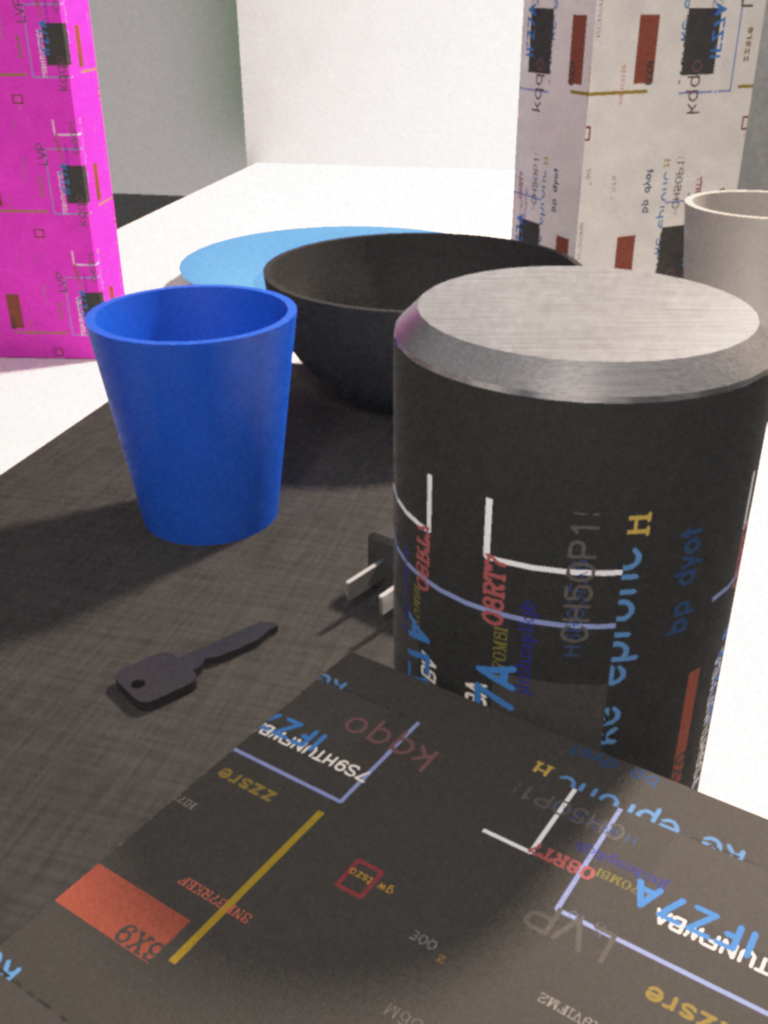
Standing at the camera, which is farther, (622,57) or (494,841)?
(622,57)

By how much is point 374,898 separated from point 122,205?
4.931 meters

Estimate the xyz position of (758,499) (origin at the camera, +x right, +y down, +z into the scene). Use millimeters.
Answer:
(142, -5, 379)

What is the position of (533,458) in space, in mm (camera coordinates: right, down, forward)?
(23, -8, 153)

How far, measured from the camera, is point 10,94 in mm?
466

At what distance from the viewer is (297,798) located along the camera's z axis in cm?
15.6

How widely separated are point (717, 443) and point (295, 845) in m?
0.088

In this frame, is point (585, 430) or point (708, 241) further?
point (708, 241)

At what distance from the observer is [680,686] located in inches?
6.96

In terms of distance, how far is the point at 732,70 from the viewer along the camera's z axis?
0.484 m

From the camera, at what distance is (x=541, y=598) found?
16.4cm

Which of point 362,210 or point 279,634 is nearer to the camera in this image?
point 279,634

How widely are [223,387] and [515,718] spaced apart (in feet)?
0.577

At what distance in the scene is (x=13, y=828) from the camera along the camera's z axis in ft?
0.754

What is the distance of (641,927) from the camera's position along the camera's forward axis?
134 mm

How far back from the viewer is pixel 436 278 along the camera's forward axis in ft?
1.695

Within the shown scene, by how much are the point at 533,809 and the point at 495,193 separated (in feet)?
2.853
